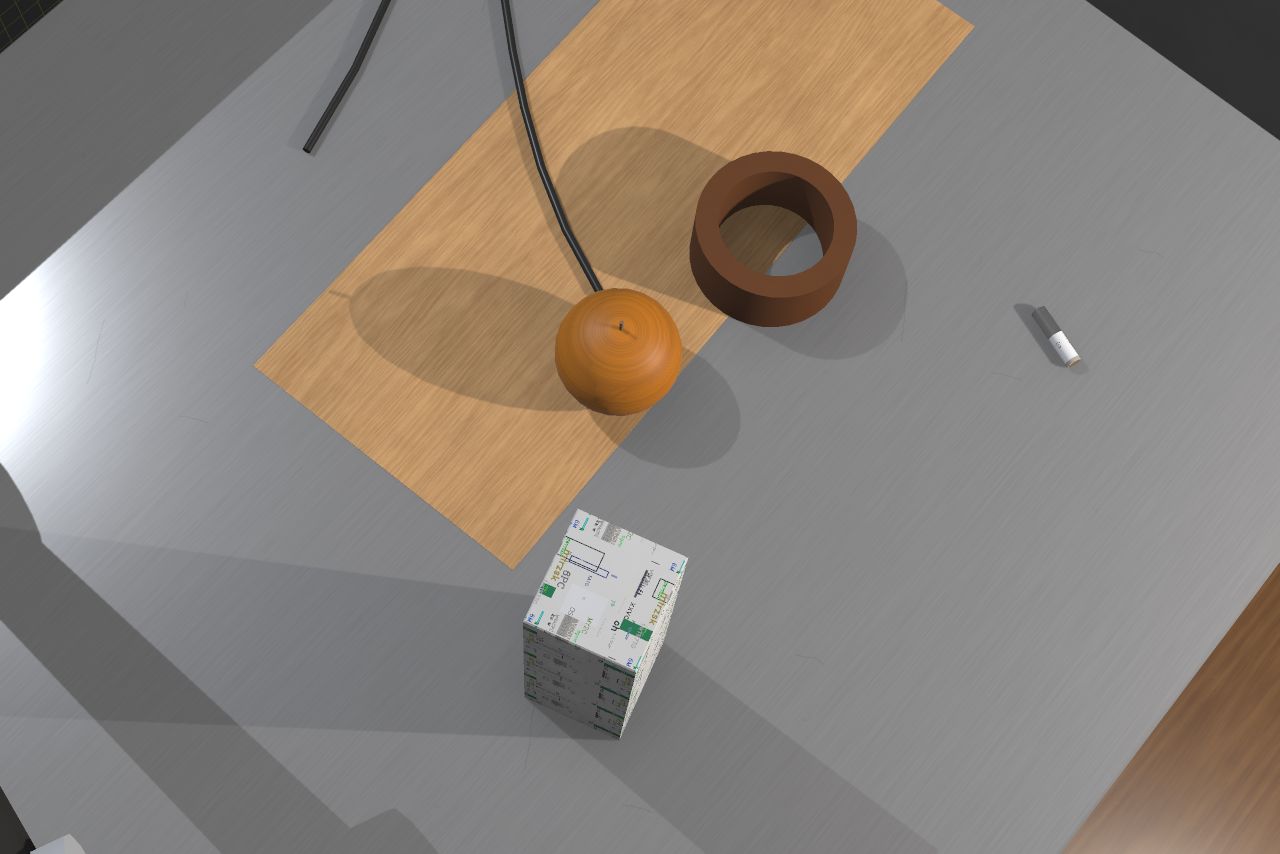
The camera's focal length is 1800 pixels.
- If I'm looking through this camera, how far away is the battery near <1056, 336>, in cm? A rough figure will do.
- About 120 cm.
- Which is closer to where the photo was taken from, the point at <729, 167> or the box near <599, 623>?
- The box near <599, 623>.
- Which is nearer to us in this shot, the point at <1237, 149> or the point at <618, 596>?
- The point at <618, 596>.
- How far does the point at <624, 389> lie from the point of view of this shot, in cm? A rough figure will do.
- About 112 cm.
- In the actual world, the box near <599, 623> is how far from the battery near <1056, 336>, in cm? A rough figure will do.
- About 44 cm.
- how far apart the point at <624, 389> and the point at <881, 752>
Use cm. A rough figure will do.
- About 27 cm.
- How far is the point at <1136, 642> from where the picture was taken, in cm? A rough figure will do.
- About 114 cm.
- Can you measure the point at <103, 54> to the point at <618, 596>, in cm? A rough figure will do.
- About 59 cm.
